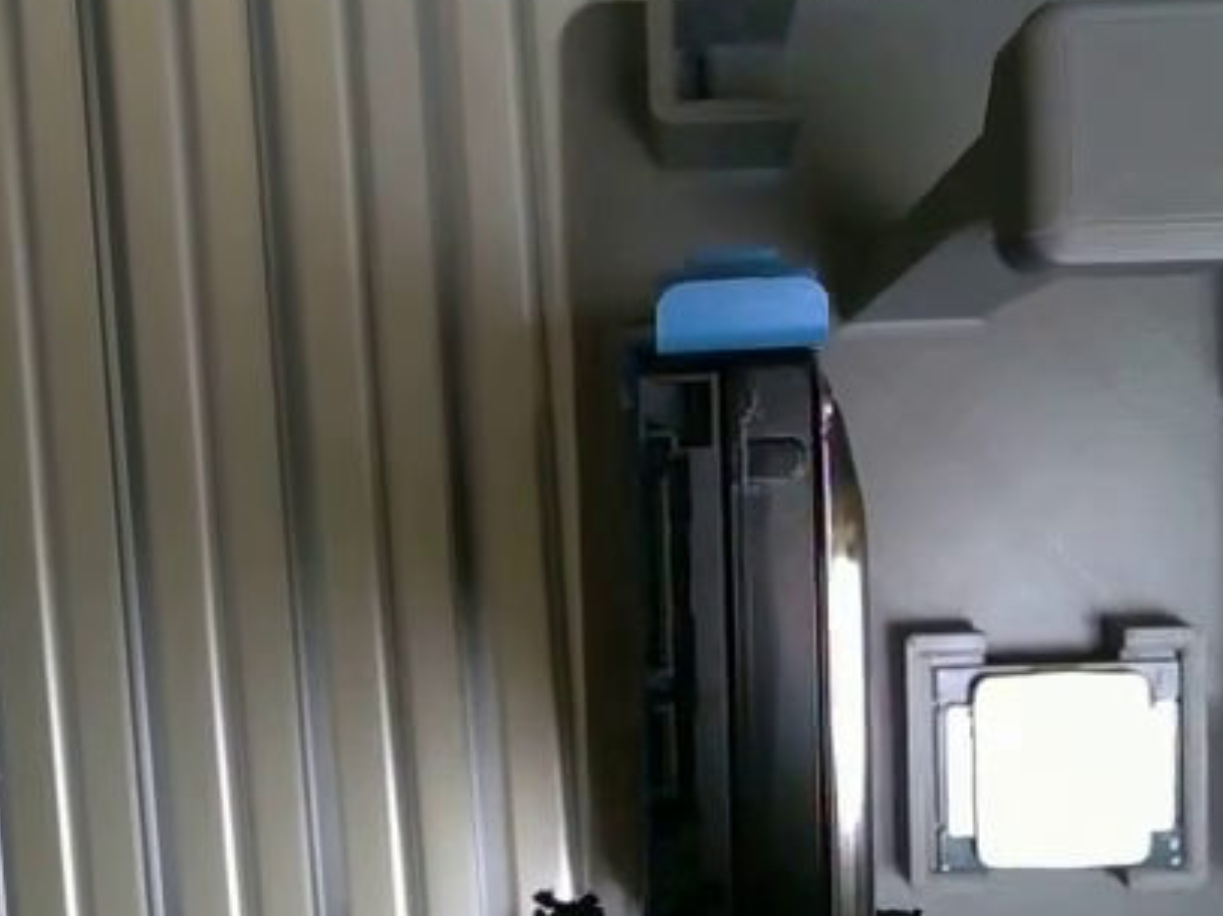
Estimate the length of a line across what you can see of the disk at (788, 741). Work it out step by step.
Real size ~ 2.3 cm
Endpoints: (647, 741), (867, 741)
Apparent size = 867 - 647 = 220 px
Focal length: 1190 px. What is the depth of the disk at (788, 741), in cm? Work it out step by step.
Distance = focal length * real size / apparent size = 1190 * 2.3 / 220 = 12.4 cm
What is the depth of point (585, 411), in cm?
27.1
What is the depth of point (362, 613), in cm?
27.6
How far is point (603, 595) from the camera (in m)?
0.273
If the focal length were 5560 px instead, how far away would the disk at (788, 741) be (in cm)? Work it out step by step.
Distance = focal length * real size / apparent size = 5560 * 2.3 / 220 = 58.1 cm
